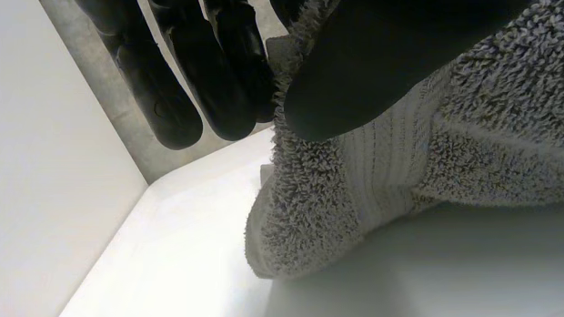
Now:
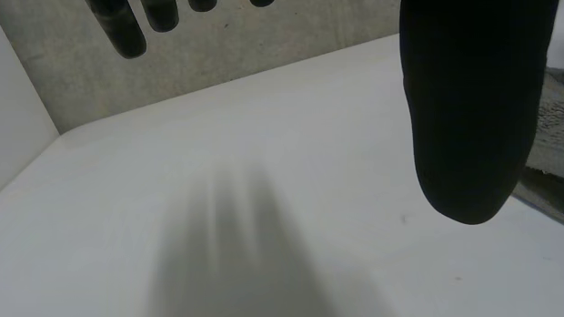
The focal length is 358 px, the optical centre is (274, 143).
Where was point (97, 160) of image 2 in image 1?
[192, 207]
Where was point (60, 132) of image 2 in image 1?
[149, 183]
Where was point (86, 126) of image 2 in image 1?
[172, 173]
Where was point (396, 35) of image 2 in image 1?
hidden
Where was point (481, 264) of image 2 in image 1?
out of view
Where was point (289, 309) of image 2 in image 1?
out of view
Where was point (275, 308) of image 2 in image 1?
out of view
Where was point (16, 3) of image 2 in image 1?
[103, 68]
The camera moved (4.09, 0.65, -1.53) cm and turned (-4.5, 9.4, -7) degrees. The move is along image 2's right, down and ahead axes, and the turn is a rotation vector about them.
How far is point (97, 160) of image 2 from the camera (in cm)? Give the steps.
In image 1: (192, 207)
Lens distortion: small
With the camera's turn undone = (192, 207) rotated by (4.5, -9.4, 7) degrees = (123, 166)
Disparity in x = 123 - 97 = 26 px
Pixels from centre = 123 - 274 = -151 px
Depth = (focal length * move right - pixels from centre * move ahead) / disparity = (358 * 4.09 - (-151) * (-1.53)) / 26 = (1464.22 - 231.03) / 26 = 1233.19 / 26 = 47.4 cm
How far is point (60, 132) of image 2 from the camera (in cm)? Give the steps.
In image 1: (149, 183)
Lens distortion: small
With the camera's turn undone = (149, 183) rotated by (4.5, -9.4, 7) degrees = (77, 136)
Disparity in x = 77 - 60 = 17 px
Pixels from centre = 77 - 274 = -197 px
Depth = (focal length * move right - pixels from centre * move ahead) / disparity = (358 * 4.09 - (-197) * (-1.53)) / 17 = (1464.22 - 301.41) / 17 = 1162.81 / 17 = 68.4 cm
